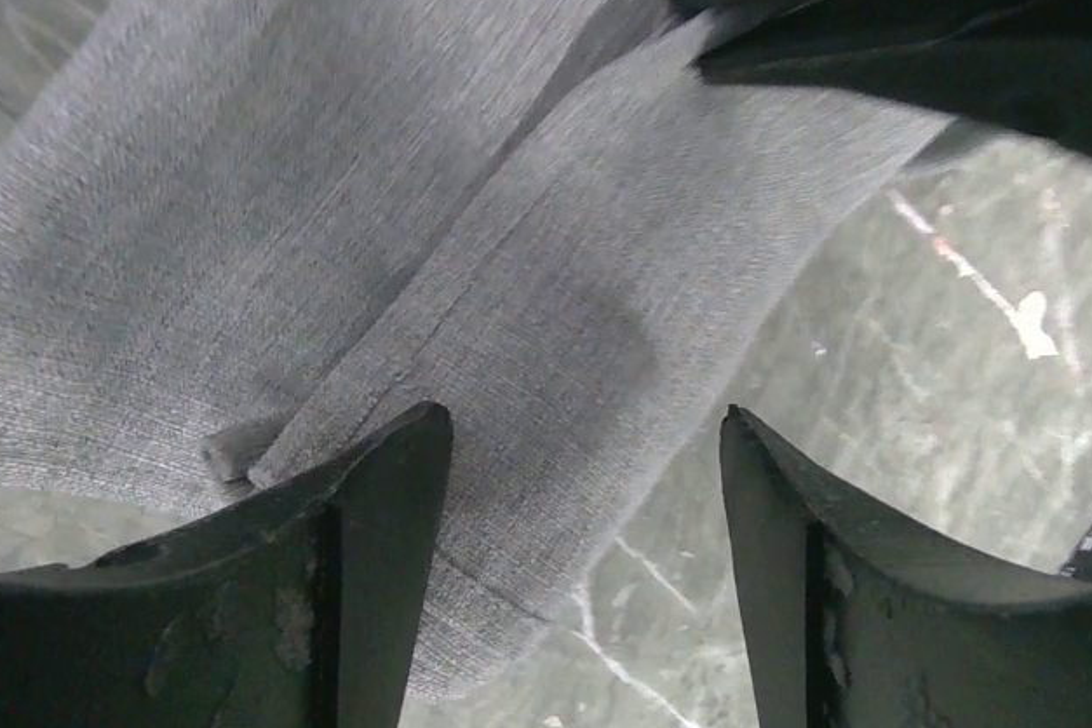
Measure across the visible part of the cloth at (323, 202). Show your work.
Real size: about 13.3 cm
Edge pixels: (98, 23), (661, 470)
Size in the image = sqrt((661 - 98)^2 + (470 - 23)^2) = 719 px
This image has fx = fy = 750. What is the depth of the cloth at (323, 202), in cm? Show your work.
Depth = focal length * real size / size in the image = 750 * 13.3 / 719 = 13.9 cm
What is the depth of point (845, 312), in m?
0.228
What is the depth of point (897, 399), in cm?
25.2
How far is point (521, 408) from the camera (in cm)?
16.3
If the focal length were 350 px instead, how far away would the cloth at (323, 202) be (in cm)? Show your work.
Depth = focal length * real size / size in the image = 350 * 13.3 / 719 = 6.5 cm
